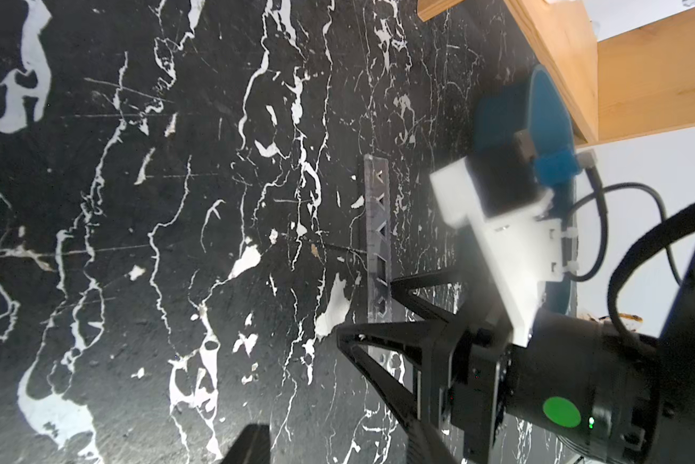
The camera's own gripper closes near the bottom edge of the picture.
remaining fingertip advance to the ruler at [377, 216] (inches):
8
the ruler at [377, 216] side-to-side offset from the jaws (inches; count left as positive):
-1
